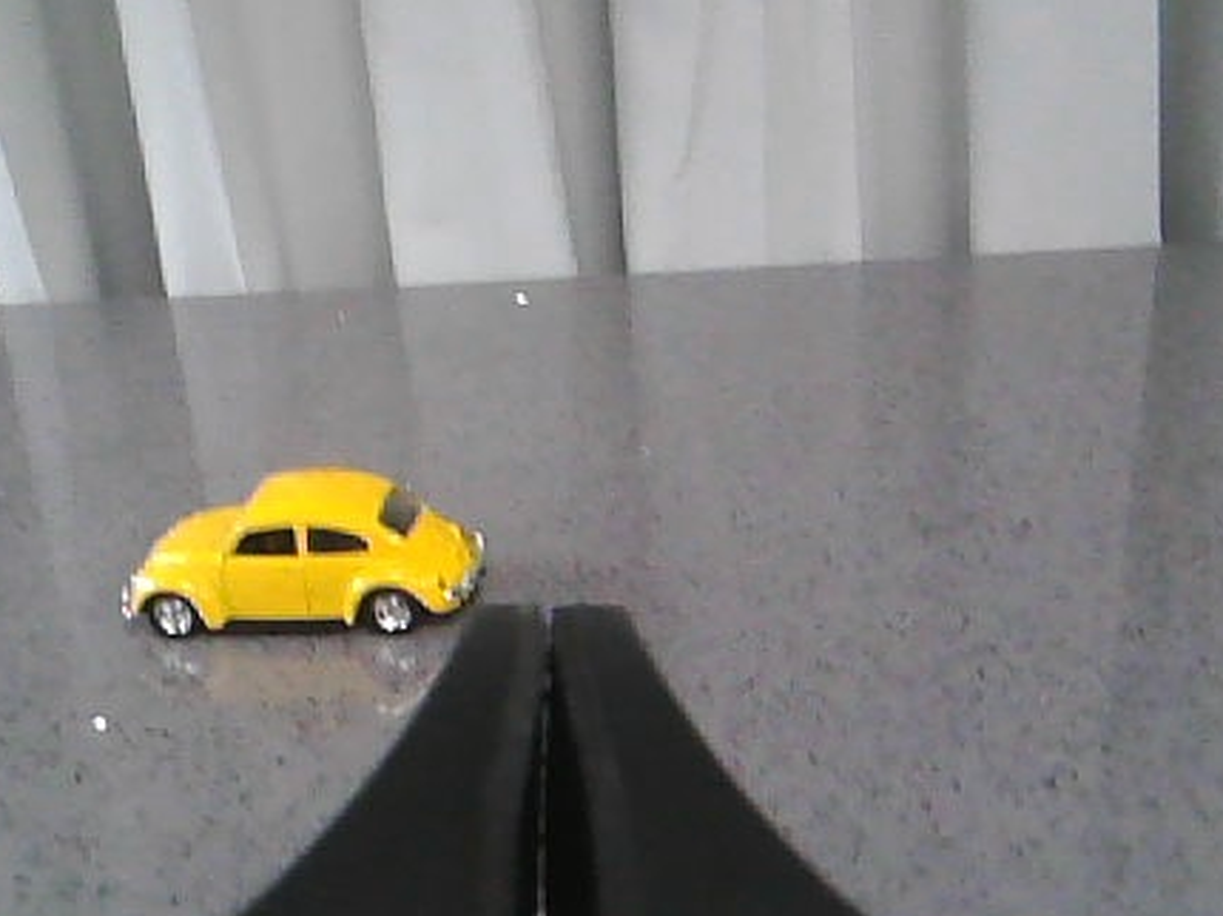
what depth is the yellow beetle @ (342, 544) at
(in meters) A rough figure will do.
around 0.42 m

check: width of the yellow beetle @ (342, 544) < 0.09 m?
yep

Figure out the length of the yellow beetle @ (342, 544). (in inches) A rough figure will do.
around 4 in

